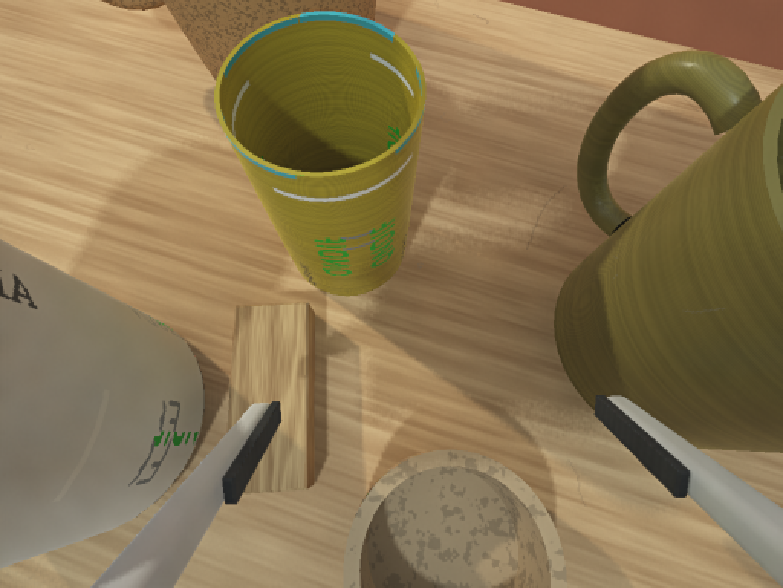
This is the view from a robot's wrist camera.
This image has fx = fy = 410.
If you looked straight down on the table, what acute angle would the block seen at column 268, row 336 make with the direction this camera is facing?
7°.

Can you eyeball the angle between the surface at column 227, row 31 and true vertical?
6°.

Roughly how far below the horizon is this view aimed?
71°.

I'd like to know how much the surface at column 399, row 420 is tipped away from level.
0°.

